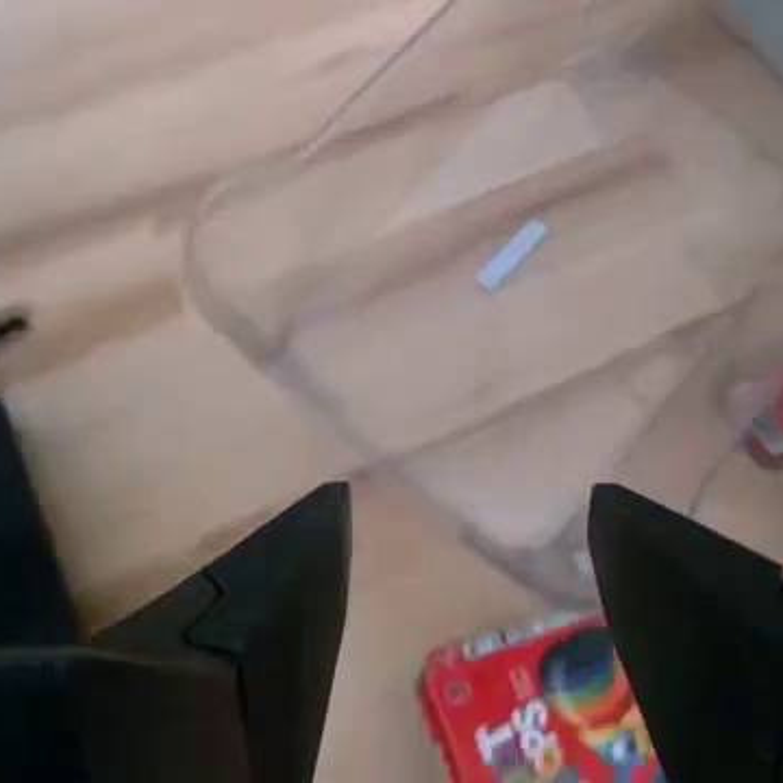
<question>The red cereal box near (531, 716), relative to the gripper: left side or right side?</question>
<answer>right</answer>
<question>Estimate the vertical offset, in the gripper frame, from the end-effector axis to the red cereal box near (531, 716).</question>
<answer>down 0.131 m</answer>
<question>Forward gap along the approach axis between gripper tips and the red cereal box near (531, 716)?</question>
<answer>0.095 m</answer>
